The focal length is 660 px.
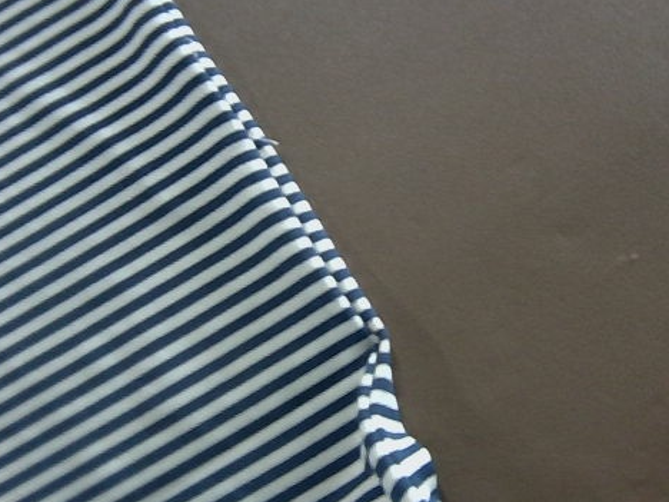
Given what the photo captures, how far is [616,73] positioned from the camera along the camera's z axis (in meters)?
0.18

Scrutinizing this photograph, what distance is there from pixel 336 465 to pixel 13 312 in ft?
0.34

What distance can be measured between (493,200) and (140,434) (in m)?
0.12

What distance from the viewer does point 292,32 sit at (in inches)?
7.67

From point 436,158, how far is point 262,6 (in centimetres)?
7.1

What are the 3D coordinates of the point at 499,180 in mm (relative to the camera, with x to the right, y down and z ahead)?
(46, -19, 180)

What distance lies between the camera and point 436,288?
0.587 ft

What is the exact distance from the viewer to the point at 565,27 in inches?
7.17

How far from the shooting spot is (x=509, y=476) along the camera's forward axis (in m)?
0.17

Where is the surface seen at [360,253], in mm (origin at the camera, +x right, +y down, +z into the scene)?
(7, 1, 183)

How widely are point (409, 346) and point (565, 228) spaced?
5.3 centimetres

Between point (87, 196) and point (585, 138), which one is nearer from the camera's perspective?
point (585, 138)

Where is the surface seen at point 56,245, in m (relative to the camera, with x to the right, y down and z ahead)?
(-0.081, -0.002, 0.198)

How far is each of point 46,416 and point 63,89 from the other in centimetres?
9.6

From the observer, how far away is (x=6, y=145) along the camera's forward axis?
0.20 meters

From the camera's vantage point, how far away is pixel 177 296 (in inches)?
7.41

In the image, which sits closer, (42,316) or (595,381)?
(595,381)

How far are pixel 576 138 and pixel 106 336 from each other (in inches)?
5.59

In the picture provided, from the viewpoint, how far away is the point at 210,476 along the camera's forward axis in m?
0.18

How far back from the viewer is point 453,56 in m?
0.19
